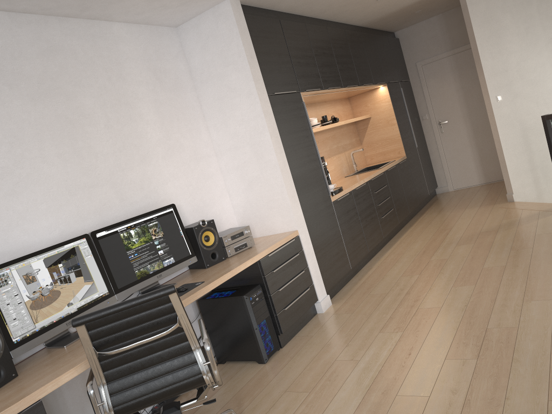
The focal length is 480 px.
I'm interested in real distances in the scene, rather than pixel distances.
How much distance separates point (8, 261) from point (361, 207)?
358 cm

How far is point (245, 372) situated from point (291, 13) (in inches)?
134

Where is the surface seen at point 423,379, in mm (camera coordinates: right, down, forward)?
(814, 948, 2630)

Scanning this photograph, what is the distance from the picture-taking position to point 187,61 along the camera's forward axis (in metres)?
4.17

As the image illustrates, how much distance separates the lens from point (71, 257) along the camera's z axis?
280cm

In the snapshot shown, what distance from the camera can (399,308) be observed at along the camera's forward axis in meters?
3.70

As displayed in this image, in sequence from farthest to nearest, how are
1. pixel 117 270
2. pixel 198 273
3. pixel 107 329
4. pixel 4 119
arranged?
pixel 198 273 → pixel 117 270 → pixel 4 119 → pixel 107 329

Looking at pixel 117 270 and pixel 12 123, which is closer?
pixel 12 123

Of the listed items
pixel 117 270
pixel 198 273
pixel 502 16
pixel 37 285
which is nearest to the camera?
pixel 37 285

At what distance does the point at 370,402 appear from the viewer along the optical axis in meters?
2.56

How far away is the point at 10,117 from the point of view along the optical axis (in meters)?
2.78

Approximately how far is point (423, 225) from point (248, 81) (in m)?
3.26

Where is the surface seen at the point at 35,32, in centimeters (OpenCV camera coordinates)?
(-152, -111, 302)

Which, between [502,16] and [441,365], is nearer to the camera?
[441,365]

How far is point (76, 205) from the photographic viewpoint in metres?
3.03

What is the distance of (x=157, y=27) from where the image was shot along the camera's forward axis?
12.9ft

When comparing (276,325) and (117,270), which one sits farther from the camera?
(276,325)

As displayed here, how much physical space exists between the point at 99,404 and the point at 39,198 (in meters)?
1.30

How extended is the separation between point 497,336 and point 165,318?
6.42 ft

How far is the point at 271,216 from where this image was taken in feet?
13.5

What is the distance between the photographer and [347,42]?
18.9 ft

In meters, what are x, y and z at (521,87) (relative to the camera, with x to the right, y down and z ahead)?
(2.99, -1.45, 5.82)

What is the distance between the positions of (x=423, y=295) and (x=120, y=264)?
2.32m
